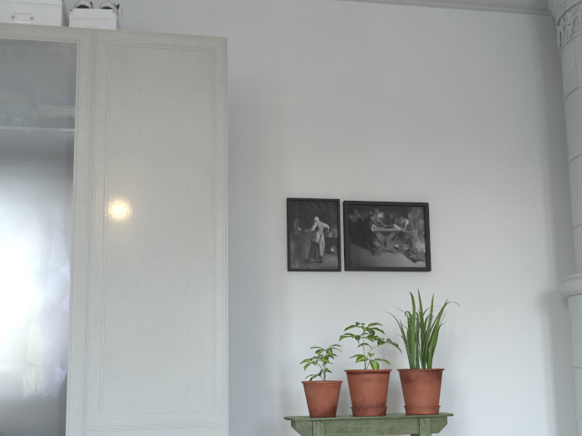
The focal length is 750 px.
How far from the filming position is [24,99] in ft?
18.0

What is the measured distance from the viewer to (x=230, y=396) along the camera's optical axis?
10.7ft

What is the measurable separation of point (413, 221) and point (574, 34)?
43.3 inches

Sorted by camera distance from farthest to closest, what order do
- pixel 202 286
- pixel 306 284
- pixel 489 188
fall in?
pixel 489 188 > pixel 306 284 > pixel 202 286

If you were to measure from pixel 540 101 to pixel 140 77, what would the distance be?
6.96 feet

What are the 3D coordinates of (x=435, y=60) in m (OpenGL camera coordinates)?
(0.72, 0.78, -3.76)

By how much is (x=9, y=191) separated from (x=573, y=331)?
4.04 metres

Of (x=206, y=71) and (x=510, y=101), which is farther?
(x=510, y=101)

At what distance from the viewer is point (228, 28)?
11.8 ft

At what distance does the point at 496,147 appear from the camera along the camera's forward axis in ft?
12.2

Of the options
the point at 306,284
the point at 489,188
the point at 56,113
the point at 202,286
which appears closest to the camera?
the point at 202,286

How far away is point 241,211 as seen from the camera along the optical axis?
343 cm

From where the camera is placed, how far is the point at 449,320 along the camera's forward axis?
138 inches

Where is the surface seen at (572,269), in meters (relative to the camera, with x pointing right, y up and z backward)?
(1.39, -0.25, -3.67)

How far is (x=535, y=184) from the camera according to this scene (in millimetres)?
3725

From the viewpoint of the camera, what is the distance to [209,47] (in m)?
2.77

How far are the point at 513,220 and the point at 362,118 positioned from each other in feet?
2.93

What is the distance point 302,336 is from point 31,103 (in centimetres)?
318

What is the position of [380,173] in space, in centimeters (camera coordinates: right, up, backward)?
(43, 21, -359)

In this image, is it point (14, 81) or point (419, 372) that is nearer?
point (419, 372)

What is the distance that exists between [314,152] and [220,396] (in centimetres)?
142

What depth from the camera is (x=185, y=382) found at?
2.52m
